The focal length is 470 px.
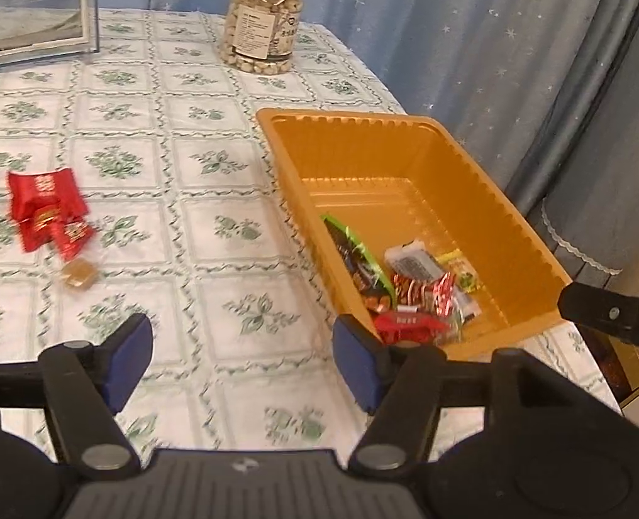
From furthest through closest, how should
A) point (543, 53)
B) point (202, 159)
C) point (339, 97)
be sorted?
point (543, 53) > point (339, 97) > point (202, 159)

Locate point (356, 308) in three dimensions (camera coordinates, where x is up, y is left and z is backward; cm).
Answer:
(-3.0, -2.2, -28.1)

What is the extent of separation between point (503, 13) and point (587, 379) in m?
1.013

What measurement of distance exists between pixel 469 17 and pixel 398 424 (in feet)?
3.410

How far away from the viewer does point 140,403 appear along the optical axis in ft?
0.858

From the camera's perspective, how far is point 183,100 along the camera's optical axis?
49.7cm

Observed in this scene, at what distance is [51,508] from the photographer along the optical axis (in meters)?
0.046

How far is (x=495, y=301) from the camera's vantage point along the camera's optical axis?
415 mm

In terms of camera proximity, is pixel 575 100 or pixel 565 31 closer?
pixel 565 31

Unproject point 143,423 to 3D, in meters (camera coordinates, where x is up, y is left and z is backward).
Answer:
(-0.100, 0.100, -0.254)

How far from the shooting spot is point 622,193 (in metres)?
1.116

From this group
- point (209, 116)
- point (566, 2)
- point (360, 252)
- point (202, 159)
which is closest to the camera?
point (360, 252)

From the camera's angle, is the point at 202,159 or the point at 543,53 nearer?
the point at 202,159

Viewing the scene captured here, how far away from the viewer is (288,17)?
21.83 inches

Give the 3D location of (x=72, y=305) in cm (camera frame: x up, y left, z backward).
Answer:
(-3.5, 16.7, -28.9)

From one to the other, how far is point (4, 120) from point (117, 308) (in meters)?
0.262

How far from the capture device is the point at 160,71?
53.3 centimetres

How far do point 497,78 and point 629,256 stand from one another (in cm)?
70.0

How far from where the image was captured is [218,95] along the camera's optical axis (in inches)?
20.62

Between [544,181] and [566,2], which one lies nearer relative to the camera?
[566,2]

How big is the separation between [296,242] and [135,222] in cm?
13.6

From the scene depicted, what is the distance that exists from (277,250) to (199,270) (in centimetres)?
7.0

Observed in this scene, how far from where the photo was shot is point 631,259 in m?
1.274
